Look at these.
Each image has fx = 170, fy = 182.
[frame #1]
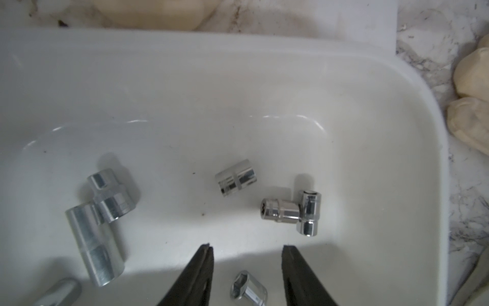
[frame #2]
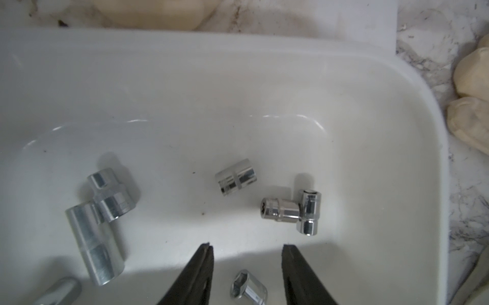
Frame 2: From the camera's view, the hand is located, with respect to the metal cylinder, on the right.
